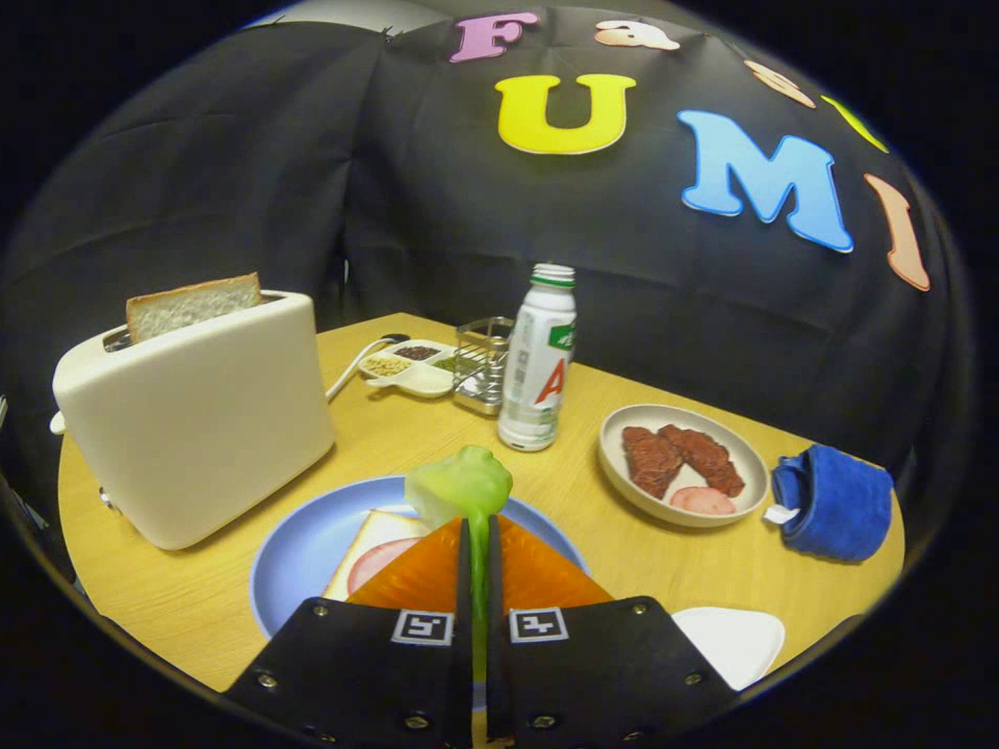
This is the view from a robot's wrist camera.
[request] From the camera's view, does putting your hand on the left side of the white bottle @ <537, 359> and pushing move the white bottle @ <537, 359> toward the cream toaster?
[reply] no
[request] If the white bottle @ <537, 359> and the cream toaster were packed in a box in reverse order from how the photo shows them, which side would the white bottle @ <537, 359> be on, left or right?
[reply] left
